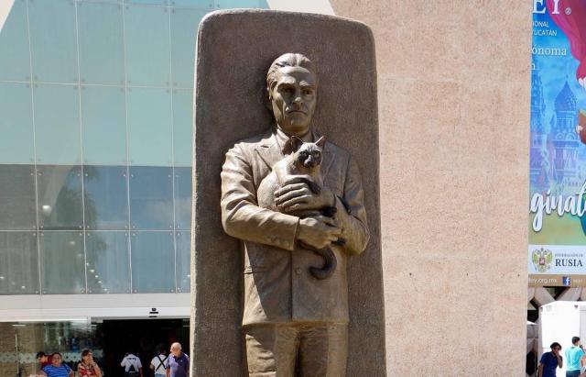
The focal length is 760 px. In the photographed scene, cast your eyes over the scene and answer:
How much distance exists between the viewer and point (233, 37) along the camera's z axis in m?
4.34

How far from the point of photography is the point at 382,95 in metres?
9.84

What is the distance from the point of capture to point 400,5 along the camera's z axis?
32.4ft

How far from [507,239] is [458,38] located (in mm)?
2744

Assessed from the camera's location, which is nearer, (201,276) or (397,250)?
(201,276)

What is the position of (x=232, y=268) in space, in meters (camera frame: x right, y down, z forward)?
(-0.33, 0.44, 4.19)

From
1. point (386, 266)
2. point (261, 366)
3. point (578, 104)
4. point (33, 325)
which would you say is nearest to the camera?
point (261, 366)

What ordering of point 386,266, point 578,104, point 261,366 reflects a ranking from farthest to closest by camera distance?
point 578,104 > point 386,266 > point 261,366

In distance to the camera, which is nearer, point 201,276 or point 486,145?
point 201,276

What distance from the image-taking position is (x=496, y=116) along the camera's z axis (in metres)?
10.2

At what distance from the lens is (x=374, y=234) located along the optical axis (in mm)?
4434

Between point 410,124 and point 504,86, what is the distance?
1486 millimetres

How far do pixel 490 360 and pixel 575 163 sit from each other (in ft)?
26.8

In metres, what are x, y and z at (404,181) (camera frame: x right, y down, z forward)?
(1.43, -0.09, 9.79)

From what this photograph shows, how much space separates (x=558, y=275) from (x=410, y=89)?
8.86 meters

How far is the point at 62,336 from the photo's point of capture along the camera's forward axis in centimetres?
1177

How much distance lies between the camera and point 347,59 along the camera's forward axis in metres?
4.51

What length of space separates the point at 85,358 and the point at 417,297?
14.4 feet

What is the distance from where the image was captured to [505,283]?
10.1 meters

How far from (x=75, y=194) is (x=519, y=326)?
6564 millimetres

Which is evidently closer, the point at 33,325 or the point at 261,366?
the point at 261,366

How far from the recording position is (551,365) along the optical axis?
34.9 ft

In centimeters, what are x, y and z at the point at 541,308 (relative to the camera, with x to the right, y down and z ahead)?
(510, 246, 1568)
